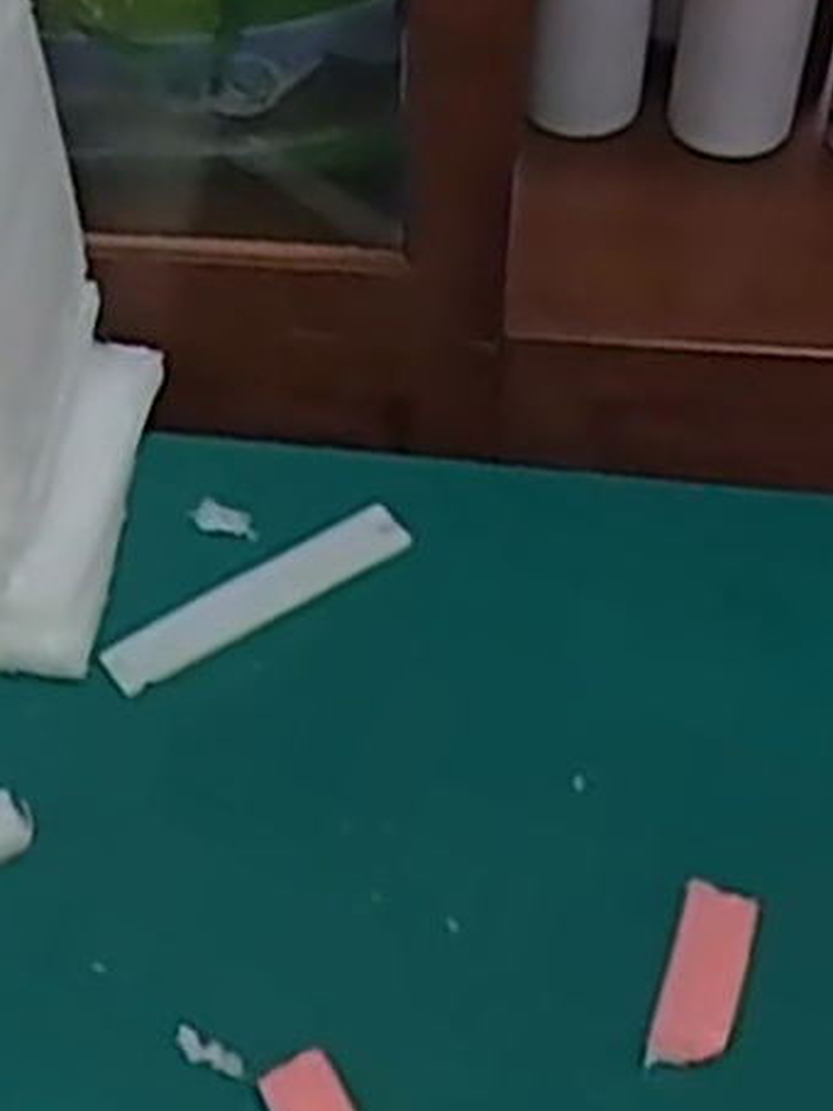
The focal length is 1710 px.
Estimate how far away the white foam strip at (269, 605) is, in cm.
89.0
